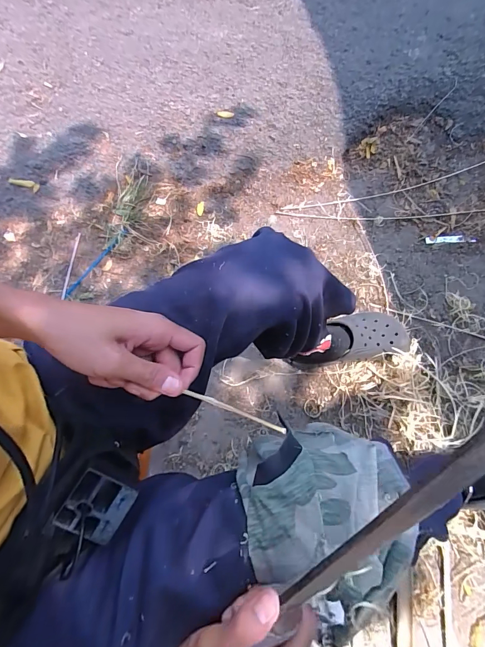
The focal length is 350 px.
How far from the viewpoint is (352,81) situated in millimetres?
1094

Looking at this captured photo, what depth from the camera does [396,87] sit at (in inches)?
42.51

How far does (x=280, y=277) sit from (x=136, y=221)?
2.640 ft

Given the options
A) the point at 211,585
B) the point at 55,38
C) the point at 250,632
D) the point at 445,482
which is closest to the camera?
the point at 445,482

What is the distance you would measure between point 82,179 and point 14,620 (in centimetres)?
100.6

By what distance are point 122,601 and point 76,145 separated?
113.7 centimetres

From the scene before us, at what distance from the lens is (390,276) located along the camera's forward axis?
37.19 inches

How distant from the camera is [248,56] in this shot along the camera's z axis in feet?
3.874

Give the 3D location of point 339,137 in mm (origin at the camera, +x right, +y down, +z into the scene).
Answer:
(322, -620, 1067)

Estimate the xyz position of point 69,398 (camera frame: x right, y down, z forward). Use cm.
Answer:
(-21.1, 8.6, 48.4)

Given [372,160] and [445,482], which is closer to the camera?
[445,482]

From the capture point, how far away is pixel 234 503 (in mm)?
389

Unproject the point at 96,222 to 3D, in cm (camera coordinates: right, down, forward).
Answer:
(-41.6, -30.1, 103.2)

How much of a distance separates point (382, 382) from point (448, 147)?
86.9 centimetres

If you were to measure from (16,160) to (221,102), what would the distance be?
653 millimetres

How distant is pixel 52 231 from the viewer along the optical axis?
1.043 meters

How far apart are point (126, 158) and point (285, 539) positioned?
3.545 feet

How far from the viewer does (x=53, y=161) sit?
3.515 ft

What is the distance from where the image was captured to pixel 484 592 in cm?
73.2

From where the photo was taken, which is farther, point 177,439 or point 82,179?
point 82,179

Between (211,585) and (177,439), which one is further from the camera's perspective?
(177,439)

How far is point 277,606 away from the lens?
0.286m

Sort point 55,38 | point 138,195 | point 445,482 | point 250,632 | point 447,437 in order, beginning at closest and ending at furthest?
point 445,482 → point 250,632 → point 447,437 → point 138,195 → point 55,38
